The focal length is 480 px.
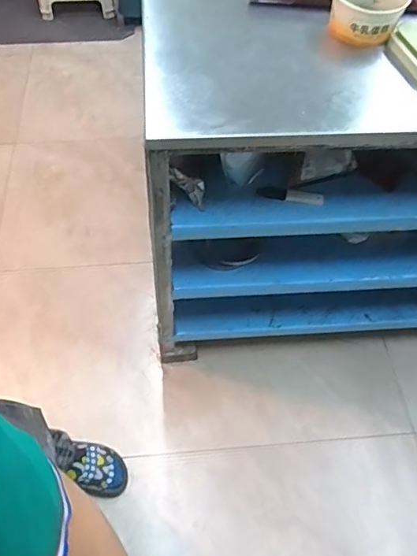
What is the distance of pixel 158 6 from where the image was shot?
35.87 inches

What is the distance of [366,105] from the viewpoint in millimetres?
794

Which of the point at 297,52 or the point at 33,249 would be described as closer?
the point at 297,52

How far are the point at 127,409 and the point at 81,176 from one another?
946 millimetres

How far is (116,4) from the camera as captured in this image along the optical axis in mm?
2278

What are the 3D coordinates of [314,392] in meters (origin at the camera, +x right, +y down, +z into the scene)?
(0.307, 0.333, 1.445)

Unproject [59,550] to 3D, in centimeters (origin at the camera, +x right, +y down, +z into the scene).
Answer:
(-8.2, 14.9, 27.1)

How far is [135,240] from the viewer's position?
1672 millimetres

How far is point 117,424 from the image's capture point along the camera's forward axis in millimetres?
1326

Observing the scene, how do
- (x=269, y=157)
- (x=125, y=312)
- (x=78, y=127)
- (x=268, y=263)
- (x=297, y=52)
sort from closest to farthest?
(x=297, y=52) → (x=269, y=157) → (x=268, y=263) → (x=125, y=312) → (x=78, y=127)

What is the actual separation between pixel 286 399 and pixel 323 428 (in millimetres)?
127

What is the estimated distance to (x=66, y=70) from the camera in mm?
2217

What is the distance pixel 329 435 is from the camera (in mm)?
1404

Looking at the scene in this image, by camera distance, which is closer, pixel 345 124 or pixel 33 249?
pixel 345 124

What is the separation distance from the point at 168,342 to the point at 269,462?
40.9cm

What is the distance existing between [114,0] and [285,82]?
192.9 centimetres

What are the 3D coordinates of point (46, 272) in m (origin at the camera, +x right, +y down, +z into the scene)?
(-0.543, -0.020, 1.594)

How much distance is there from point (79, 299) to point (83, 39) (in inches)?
59.41

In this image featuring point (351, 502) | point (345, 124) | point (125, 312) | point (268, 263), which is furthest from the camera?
point (125, 312)

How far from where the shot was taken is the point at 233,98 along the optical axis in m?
0.76

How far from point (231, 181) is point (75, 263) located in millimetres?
849

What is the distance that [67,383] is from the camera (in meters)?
1.38

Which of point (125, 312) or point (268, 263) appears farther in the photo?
point (125, 312)
